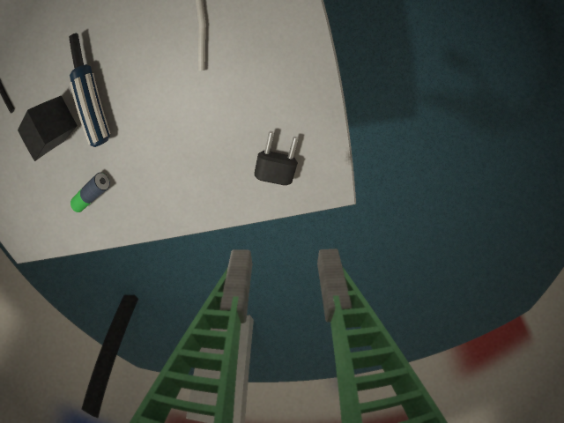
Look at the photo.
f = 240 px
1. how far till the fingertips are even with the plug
0.099 m.
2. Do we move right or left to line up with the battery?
Left.
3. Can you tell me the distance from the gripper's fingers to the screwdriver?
0.206 m.
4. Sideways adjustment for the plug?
Left: 0.005 m.
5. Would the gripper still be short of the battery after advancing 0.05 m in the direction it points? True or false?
True.
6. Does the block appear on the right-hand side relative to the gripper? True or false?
False.
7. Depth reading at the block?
0.128 m.
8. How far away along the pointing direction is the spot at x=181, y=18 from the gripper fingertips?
0.113 m.
